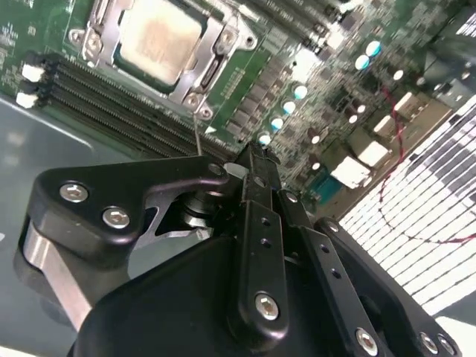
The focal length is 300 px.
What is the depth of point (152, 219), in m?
0.093
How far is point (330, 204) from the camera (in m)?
0.226
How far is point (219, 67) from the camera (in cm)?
18.8
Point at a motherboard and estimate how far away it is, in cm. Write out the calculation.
Location: (306, 78)
Edges: (22, 106), (454, 106)
Span in pixels = 454 - 22 = 432 px
Real span: about 26.6 cm
Depth = focal length * real span / span in pixels = 300 * 26.6 / 432 = 18.5 cm
